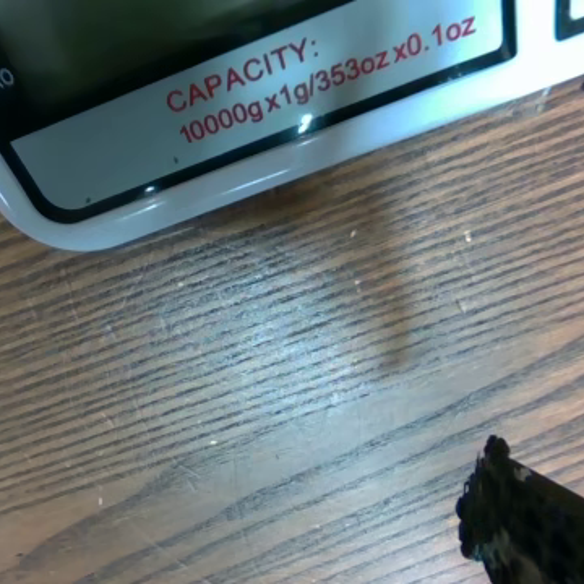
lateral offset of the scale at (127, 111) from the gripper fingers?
0.5 in to the left
